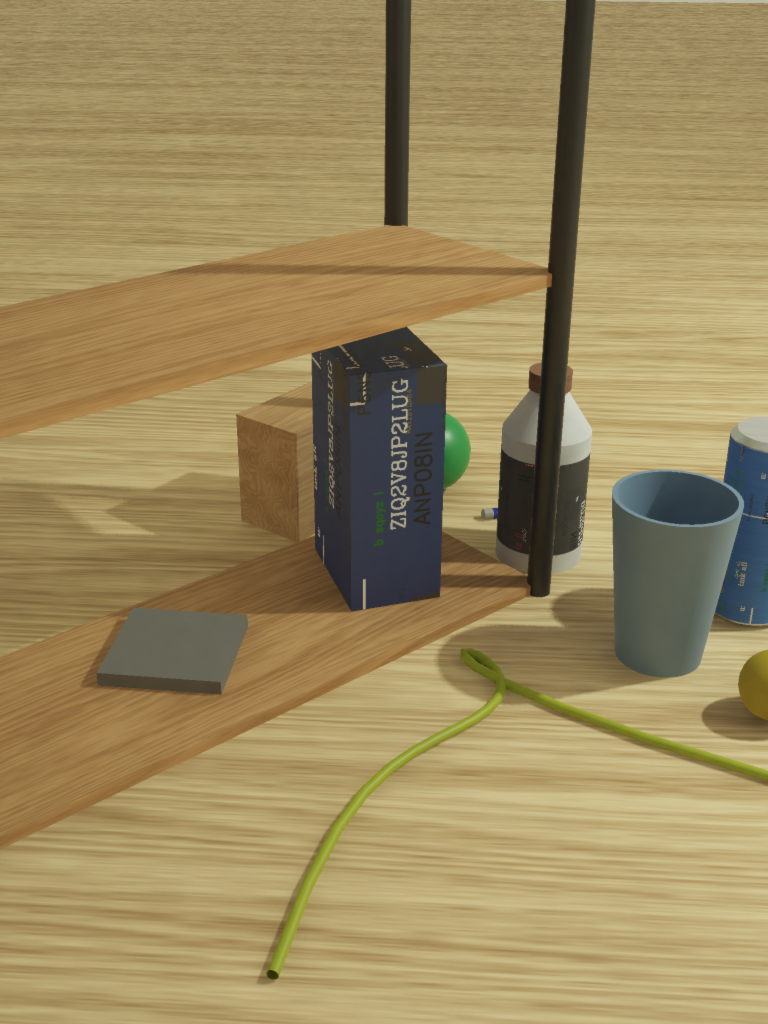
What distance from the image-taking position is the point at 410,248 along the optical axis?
0.830 meters

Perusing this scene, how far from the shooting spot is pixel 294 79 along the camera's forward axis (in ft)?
9.864

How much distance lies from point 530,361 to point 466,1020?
0.843 m

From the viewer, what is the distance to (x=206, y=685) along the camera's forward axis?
0.761 m

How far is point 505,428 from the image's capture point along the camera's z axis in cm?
88.8

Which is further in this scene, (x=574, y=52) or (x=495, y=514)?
(x=495, y=514)

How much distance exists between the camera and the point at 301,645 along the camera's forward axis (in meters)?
0.812

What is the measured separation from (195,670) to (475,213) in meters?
1.237

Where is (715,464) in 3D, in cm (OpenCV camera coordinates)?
(28.3, -4.1, 108.1)

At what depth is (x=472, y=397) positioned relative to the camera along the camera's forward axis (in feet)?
3.982

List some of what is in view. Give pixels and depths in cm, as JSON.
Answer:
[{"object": "cup", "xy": [669, 566], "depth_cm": 75.0}]

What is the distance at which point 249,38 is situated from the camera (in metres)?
3.711

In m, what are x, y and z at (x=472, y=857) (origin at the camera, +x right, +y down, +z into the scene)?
(0.045, 0.177, 0.650)

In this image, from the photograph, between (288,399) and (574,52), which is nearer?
(574,52)

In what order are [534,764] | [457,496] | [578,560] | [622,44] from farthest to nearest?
[622,44], [457,496], [578,560], [534,764]

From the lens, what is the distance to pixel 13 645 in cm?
82.3

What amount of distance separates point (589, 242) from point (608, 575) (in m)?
0.914

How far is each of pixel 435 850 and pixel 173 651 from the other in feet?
0.736
